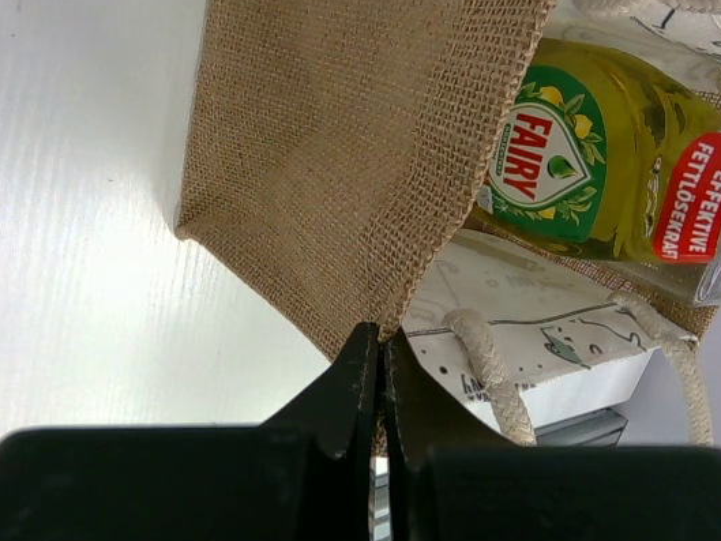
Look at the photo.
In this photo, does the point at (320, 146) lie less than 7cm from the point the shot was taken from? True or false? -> False.
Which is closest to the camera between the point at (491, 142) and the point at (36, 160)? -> point at (491, 142)
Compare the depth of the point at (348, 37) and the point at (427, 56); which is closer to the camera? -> point at (427, 56)
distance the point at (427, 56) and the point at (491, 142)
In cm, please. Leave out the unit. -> 3.0
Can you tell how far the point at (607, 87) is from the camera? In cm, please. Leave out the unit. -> 20.4
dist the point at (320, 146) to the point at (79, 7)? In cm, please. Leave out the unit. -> 10.9
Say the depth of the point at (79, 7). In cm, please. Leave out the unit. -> 19.0
